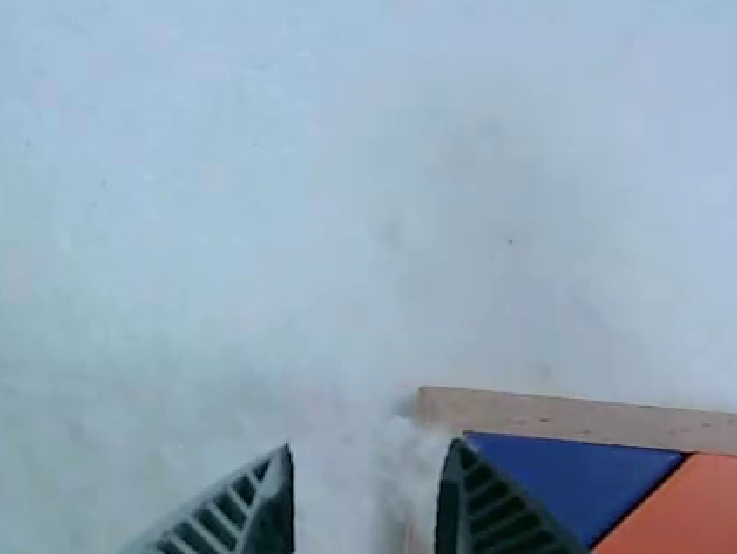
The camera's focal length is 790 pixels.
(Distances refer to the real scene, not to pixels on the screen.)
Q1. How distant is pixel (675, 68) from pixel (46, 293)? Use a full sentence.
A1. Between pixel (46, 293) and pixel (675, 68), the distance is 15.1 centimetres.

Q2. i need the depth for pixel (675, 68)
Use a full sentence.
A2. The camera sees pixel (675, 68) at a depth of 19.2 centimetres.

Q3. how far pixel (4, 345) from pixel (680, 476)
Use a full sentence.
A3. The 3D distance between pixel (4, 345) and pixel (680, 476) comes to 14.1 centimetres.

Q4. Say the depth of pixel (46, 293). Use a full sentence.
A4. The depth of pixel (46, 293) is 16.6 centimetres.

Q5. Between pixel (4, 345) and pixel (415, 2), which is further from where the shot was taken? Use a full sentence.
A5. In this photo, of pixel (415, 2) and pixel (4, 345), the more distant one is pixel (415, 2).

